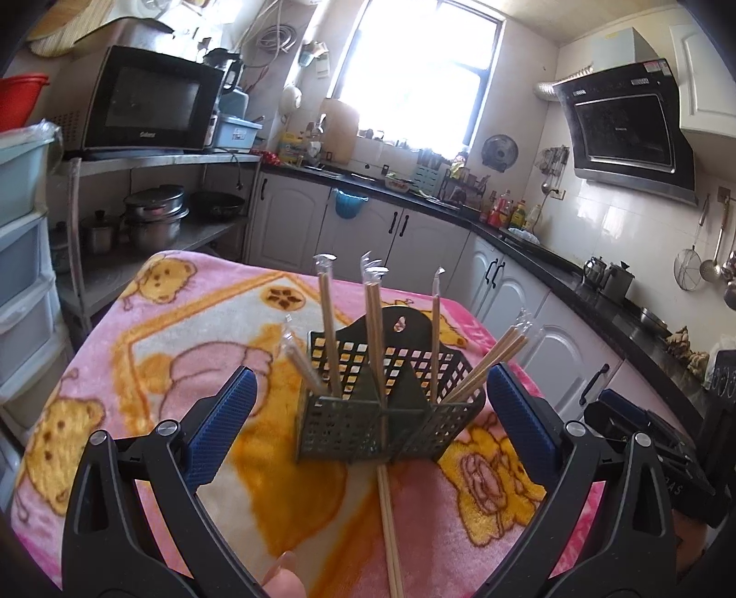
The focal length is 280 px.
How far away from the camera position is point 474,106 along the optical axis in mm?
1764

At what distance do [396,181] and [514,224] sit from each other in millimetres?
857

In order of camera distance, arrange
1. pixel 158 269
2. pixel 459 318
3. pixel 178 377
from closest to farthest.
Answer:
pixel 178 377 → pixel 158 269 → pixel 459 318

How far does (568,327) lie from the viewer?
0.665 m

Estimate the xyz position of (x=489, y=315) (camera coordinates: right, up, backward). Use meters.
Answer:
(0.533, -0.098, -1.163)

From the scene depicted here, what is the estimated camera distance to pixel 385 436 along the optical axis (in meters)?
0.260

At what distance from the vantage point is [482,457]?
1.019 feet

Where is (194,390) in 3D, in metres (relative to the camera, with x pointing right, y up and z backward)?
(-0.206, -0.116, -0.279)

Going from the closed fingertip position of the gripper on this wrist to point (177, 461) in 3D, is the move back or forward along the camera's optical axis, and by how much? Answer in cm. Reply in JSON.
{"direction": "back", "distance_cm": 7.7}

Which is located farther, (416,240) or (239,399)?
(416,240)

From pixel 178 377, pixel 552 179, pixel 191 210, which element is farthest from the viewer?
pixel 552 179

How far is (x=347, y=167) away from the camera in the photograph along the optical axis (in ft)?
6.247

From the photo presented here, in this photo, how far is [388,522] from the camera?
0.206m

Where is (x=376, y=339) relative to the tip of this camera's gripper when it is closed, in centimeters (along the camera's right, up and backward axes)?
(0.8, -0.6, -12.3)

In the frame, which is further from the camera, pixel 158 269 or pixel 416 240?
pixel 416 240

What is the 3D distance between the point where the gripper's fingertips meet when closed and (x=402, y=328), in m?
0.164

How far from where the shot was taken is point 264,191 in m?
1.452

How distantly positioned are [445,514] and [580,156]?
1.791 metres

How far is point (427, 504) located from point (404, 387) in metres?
0.138

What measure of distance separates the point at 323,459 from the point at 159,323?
0.317 m

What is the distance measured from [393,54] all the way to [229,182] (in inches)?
62.37

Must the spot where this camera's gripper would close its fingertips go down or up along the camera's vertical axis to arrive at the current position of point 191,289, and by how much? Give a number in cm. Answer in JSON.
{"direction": "up", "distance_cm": 4.3}

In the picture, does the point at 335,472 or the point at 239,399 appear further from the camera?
the point at 335,472

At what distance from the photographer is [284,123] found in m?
1.694

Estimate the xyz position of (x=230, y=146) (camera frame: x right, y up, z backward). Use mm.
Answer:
(-639, 685, -1083)

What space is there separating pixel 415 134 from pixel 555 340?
5.863 ft

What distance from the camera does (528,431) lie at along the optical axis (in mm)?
72
